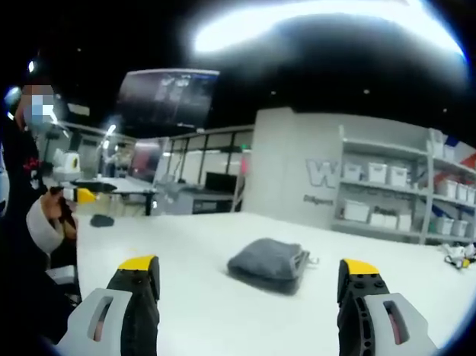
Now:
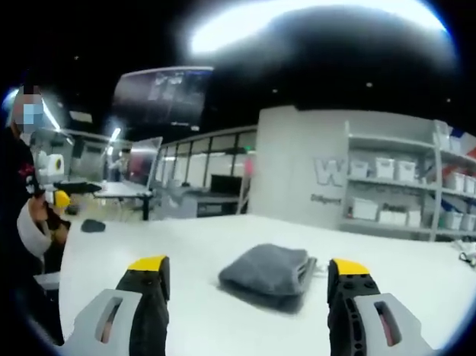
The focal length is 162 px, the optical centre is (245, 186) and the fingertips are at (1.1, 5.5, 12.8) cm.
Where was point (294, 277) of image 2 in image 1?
[292, 264]
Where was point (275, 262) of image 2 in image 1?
[274, 253]
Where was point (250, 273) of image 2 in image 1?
[255, 262]
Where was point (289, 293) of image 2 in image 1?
[288, 277]
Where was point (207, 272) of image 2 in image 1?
[212, 263]
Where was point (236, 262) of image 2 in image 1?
[241, 252]
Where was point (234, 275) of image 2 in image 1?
[241, 263]
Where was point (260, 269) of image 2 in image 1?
[262, 259]
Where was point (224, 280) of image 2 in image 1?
[232, 267]
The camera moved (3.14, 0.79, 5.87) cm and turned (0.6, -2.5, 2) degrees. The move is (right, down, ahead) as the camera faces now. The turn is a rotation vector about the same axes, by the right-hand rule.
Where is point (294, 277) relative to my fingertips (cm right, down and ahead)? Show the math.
Same point in image 1: (292, 264)
Lens distortion: too large to triangulate
Estimated depth ≈ 22.8 cm
Right of the camera ≈ 8.2 cm
Down from the camera ≈ 15.2 cm
From the fingertips = (right, down, depth) − fingertips = (8.2, 15.2, 22.8) − (1.1, 5.5, 12.8) = (7.1, 9.7, 10.0) cm
Between the fingers? no
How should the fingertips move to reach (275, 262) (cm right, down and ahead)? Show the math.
Same point in image 1: (274, 253)
Lens distortion: small
Corrected for the turn = (274, 253) rotated by (-0.6, 2.5, -2) degrees = (284, 254)
Disparity in x = 284 − 275 = 9 px, too small to triangulate
Estimated depth ≈ 30.6 cm
Right of the camera ≈ 6.2 cm
Down from the camera ≈ 16.0 cm
From the fingertips = (right, down, depth) − fingertips = (6.2, 16.0, 30.6) − (1.1, 5.5, 12.8) = (5.1, 10.5, 17.8) cm
Between the fingers? no
